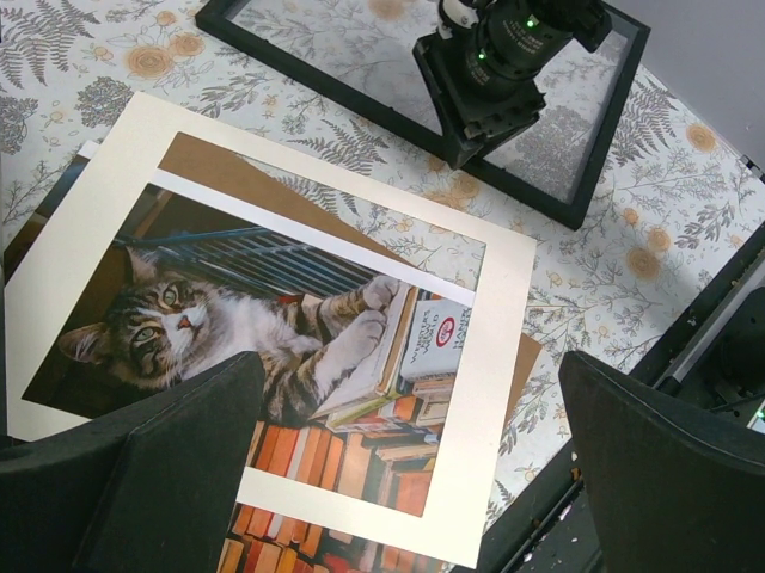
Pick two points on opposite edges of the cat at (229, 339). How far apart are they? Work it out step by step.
Real size ≈ 21.6 cm
Opposite edges: (88, 324), (367, 354)
Size in pixels = √((367 − 88)² + (354 − 324)²) = 281 px
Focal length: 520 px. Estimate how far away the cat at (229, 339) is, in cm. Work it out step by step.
Depth = focal length × real size / size in pixels = 520 × 21.6 / 281 = 40.0 cm
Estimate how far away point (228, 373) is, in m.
0.12
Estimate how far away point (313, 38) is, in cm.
54.3
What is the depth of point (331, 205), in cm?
47.7
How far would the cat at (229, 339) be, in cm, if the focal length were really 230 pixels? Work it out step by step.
Depth = focal length × real size / size in pixels = 230 × 21.6 / 281 = 17.7 cm
